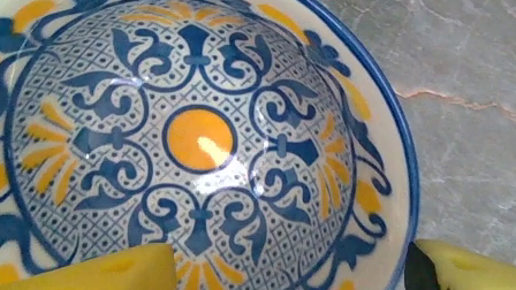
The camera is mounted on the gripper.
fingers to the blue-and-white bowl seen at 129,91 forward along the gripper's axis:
6.0 cm.
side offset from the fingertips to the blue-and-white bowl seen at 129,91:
Left by 4.9 cm.
